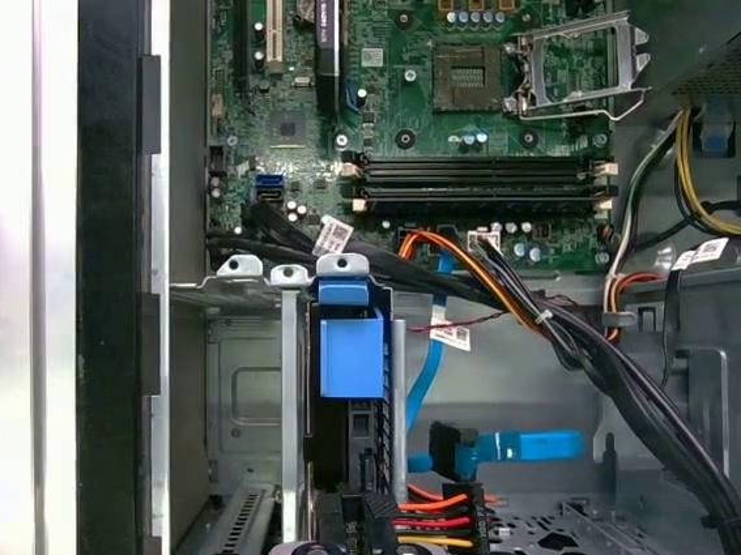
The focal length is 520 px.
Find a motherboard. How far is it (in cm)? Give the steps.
Pixel: (377, 116)
Edge pixels: (211, 135), (609, 135)
Span in pixels = 609 - 211 = 398 px
True span ≈ 24.1 cm
Depth = focal length · true span / span in pixels = 520 · 24.1 / 398 = 31.5 cm
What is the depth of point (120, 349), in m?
0.156
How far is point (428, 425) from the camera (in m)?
0.328
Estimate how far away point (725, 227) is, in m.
0.274
